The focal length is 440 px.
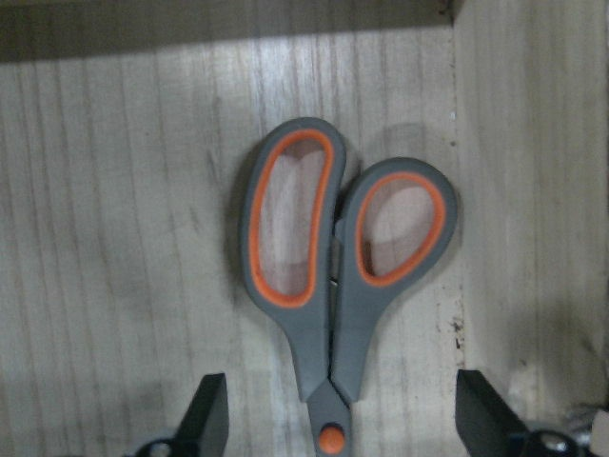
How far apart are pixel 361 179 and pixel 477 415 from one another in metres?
0.09

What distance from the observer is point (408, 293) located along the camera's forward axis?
0.565 feet

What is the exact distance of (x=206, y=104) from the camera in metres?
0.16

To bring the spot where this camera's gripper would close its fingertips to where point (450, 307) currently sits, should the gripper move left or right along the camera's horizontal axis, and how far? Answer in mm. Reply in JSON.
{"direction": "right", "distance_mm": 44}

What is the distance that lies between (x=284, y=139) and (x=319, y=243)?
1.59 inches

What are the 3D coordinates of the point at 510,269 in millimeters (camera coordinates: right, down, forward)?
(67, 14, 145)

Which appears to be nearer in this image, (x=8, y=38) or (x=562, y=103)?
(x=562, y=103)

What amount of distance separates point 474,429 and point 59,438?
0.516 ft

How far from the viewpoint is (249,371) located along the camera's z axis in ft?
0.57

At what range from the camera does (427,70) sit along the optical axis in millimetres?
163

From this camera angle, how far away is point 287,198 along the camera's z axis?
0.17 metres

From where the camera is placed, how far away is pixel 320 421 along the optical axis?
0.17 m

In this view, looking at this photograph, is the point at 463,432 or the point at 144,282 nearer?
the point at 463,432

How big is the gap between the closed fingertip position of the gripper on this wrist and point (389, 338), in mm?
29

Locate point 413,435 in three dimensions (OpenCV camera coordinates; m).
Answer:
(0.043, 0.083, 0.177)

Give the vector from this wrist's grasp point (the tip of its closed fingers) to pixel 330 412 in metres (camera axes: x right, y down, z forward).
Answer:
(-0.002, 0.013, 0.011)

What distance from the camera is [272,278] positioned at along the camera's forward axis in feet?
0.56

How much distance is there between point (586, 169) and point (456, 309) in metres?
0.08

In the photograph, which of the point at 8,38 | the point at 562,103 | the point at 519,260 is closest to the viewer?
the point at 562,103

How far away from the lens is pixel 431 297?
172 mm

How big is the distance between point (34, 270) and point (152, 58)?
0.09 metres

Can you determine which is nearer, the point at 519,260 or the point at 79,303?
the point at 519,260

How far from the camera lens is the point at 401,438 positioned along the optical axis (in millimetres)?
177

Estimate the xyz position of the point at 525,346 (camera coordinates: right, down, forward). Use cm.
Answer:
(6.8, 3.6, 13.7)

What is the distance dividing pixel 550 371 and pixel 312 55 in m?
0.13

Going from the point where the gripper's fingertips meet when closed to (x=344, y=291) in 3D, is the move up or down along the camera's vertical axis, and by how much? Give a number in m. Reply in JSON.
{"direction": "up", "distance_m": 0.034}

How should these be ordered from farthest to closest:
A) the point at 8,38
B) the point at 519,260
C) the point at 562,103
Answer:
the point at 8,38 → the point at 519,260 → the point at 562,103
